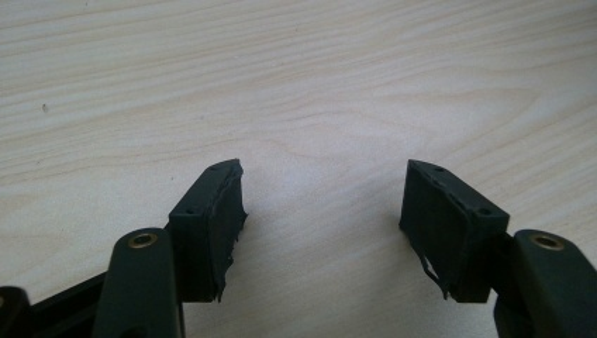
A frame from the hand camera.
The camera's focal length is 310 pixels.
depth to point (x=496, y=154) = 124 mm
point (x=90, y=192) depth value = 115 mm
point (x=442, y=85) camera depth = 142 mm
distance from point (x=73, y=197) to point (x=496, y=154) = 167 mm
